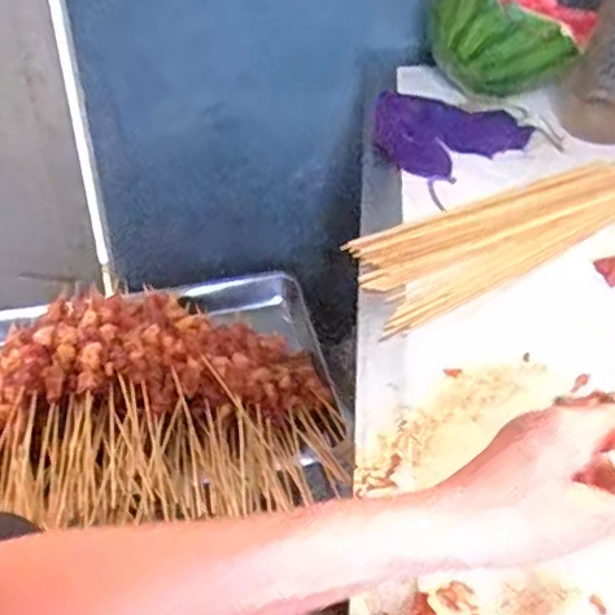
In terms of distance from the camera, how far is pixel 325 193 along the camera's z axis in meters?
1.170

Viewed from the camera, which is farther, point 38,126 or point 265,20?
point 38,126

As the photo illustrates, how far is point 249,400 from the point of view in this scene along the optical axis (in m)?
0.746

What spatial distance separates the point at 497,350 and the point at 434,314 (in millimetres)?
59

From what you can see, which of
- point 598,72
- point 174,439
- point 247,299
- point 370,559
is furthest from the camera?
point 247,299

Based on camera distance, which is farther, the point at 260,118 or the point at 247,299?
the point at 260,118

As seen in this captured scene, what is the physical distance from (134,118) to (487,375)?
0.849 meters

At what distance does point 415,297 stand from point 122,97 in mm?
754

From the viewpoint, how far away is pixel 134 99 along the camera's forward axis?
3.872ft

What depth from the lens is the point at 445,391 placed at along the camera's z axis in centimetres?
54.0

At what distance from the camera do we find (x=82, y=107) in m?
1.210

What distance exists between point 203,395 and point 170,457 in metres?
0.077

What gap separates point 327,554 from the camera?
0.338 metres

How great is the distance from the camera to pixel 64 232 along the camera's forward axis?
1.346 meters

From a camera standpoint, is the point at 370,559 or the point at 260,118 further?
the point at 260,118

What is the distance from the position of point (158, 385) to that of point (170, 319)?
0.278ft

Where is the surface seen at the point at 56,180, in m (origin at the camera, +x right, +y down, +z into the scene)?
(-0.462, -0.233, 1.314)

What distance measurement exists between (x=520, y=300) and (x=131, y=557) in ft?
1.338

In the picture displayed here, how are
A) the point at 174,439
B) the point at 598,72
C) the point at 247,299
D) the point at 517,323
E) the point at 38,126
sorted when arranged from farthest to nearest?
the point at 38,126
the point at 247,299
the point at 598,72
the point at 174,439
the point at 517,323

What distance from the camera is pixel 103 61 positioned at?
1.142 metres

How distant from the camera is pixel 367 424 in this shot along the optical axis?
511mm

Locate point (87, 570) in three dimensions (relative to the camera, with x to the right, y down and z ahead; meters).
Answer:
(-0.102, 0.123, 0.315)

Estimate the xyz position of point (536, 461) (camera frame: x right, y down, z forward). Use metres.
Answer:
(0.108, 0.075, 0.360)
